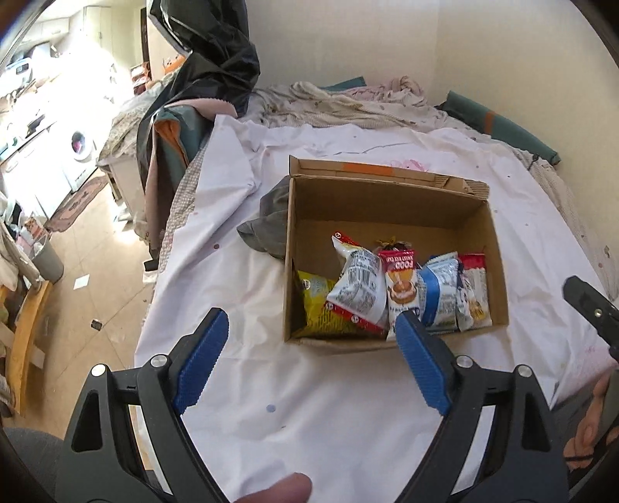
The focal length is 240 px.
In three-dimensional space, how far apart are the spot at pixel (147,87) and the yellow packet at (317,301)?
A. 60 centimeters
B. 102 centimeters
B. 102 centimeters
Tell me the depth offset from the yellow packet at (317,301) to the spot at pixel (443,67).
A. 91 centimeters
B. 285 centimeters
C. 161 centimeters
A. 91 centimeters
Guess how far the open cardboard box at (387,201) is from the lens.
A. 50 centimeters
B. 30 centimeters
B. 30 centimeters
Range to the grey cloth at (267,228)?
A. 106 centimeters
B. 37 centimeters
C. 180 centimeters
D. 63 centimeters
B. 37 centimeters
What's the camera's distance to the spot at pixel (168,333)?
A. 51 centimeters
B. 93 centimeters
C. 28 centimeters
C. 28 centimeters
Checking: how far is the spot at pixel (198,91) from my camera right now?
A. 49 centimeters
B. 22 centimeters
A. 49 centimeters
